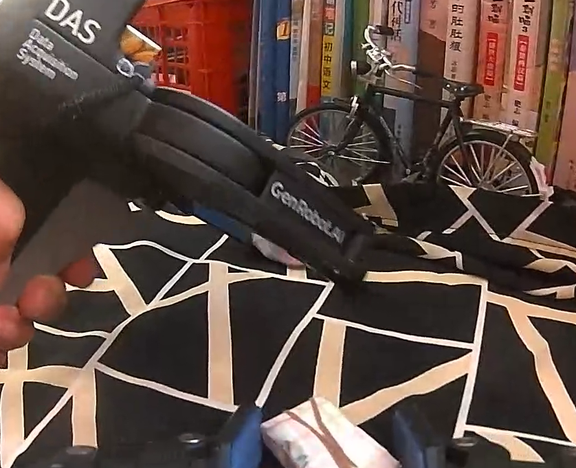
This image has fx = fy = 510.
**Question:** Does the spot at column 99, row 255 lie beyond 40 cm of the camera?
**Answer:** No

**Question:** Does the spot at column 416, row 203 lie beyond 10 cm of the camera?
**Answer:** Yes

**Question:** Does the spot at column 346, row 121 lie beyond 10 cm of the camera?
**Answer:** Yes

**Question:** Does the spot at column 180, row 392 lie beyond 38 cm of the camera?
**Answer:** No

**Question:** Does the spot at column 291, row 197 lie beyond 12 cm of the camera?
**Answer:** Yes

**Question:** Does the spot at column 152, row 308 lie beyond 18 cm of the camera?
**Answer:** Yes

